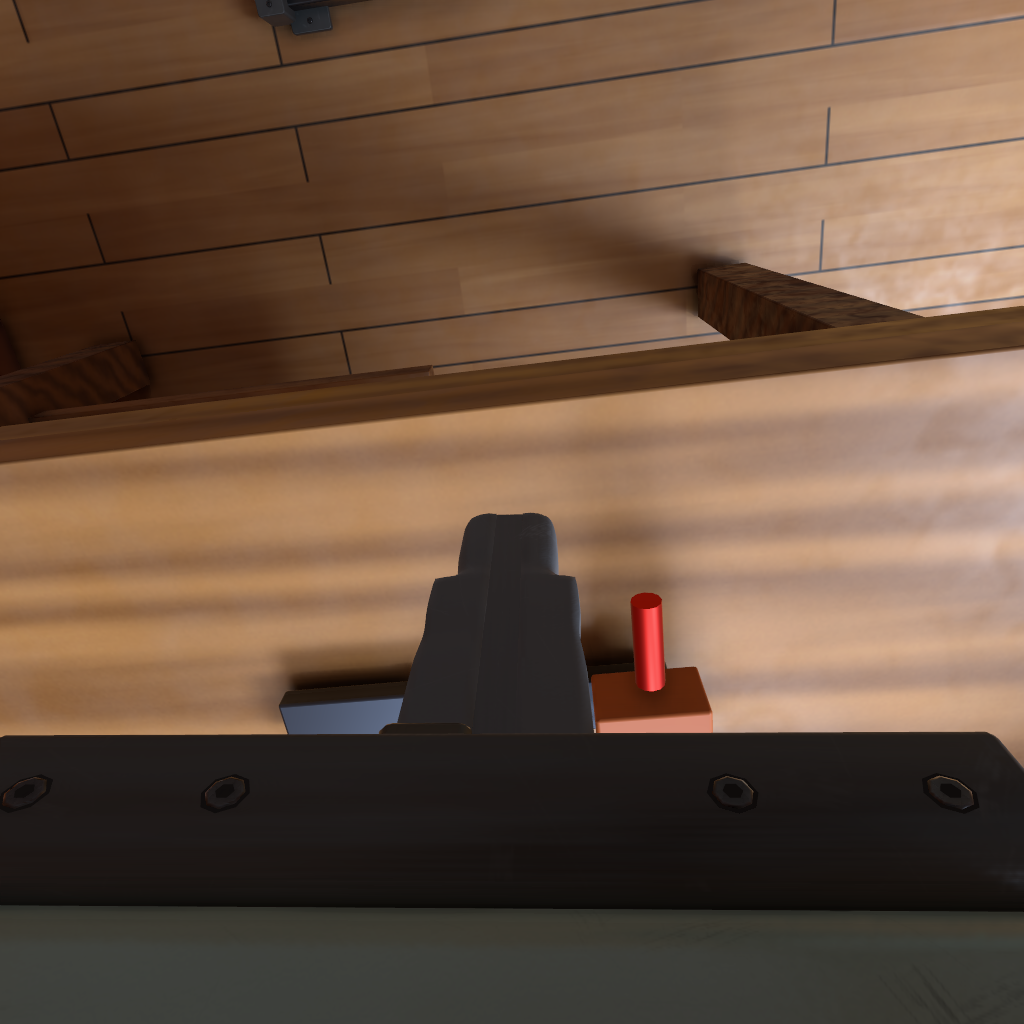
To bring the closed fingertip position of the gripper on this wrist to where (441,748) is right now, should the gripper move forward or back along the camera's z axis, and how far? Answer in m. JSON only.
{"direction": "back", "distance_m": 0.090}

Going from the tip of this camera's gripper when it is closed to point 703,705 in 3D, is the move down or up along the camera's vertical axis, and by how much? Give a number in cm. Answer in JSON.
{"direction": "down", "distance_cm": 8.3}

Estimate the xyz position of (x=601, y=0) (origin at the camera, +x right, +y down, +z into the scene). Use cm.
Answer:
(13.1, -74.6, 100.3)

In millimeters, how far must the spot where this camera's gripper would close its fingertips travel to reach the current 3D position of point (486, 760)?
93

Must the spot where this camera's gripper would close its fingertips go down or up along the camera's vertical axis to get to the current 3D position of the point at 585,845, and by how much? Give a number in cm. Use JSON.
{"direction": "down", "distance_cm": 2.1}

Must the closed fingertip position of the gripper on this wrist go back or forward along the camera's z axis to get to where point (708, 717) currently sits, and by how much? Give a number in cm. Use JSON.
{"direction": "forward", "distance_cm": 16.0}

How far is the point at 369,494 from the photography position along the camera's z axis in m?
0.356

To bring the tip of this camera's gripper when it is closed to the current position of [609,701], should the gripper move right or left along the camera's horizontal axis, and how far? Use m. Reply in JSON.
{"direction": "right", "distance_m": 0.048}

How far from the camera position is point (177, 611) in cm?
39.0

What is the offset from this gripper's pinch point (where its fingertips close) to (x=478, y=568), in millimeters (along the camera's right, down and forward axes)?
(-6, 2, -29)

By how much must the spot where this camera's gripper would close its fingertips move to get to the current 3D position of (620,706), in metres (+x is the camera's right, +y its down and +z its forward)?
(0.053, 0.085, 0.170)

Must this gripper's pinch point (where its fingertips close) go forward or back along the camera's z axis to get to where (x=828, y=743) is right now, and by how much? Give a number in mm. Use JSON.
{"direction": "back", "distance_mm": 91}

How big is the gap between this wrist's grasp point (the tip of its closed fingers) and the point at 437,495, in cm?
19.6

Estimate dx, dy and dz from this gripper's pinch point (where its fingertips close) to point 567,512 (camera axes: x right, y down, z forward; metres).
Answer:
(0.029, -0.009, 0.193)

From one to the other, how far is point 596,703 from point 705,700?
0.052 metres

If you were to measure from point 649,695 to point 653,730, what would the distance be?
1.7 cm

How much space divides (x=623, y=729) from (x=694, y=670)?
0.168 ft

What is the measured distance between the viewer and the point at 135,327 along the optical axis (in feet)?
4.006

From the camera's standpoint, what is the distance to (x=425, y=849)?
6.2 centimetres

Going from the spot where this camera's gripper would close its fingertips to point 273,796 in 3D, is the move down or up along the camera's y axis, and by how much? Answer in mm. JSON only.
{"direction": "down", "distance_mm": 19}
